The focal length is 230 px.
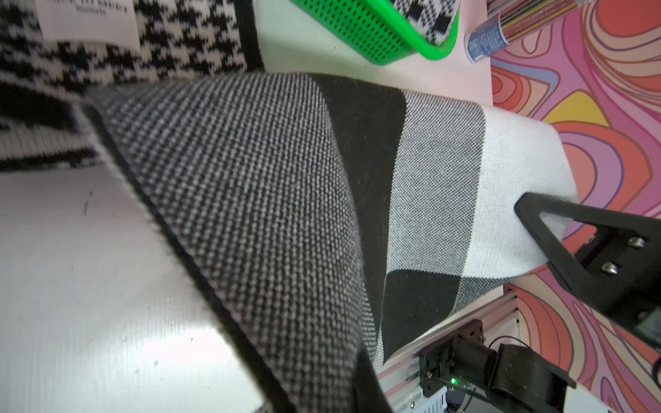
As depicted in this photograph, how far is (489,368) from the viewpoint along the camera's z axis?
35.5 cm

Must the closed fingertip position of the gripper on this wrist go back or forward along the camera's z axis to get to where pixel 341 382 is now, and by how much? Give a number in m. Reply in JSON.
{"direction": "back", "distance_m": 0.037}

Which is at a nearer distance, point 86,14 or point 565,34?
point 86,14

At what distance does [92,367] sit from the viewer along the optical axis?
178mm

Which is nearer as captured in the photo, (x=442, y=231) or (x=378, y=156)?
(x=378, y=156)

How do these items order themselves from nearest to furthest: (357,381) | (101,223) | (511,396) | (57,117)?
(357,381), (57,117), (101,223), (511,396)

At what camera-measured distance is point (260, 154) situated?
0.071m

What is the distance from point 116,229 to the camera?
189 mm

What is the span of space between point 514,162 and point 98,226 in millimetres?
337

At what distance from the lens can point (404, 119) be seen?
16.4 centimetres

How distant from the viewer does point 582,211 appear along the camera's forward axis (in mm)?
176

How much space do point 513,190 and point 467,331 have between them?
37.3cm

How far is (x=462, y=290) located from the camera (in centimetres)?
21.2

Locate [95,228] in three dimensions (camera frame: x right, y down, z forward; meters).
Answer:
(-0.186, 0.019, 0.183)

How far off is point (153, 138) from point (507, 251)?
246 mm

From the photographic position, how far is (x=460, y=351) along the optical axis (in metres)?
0.398

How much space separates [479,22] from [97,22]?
728 mm

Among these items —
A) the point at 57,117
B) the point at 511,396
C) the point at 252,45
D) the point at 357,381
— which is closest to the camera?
the point at 357,381

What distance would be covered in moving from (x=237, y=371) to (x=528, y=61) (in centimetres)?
85.2

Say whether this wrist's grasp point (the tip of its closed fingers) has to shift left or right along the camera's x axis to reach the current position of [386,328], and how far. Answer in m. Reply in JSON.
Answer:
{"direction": "right", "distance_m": 0.051}

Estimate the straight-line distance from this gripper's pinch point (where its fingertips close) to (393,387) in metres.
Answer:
0.341

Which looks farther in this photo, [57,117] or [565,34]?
[565,34]

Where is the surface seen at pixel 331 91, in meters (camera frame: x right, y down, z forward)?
(0.000, -0.053, 0.116)

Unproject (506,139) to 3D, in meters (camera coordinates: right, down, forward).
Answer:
(0.141, -0.048, 0.184)

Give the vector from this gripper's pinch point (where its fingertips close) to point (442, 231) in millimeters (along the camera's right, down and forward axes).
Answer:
(91, -29, 94)

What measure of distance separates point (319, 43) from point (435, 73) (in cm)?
26.5

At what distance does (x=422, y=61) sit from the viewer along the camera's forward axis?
0.429 m
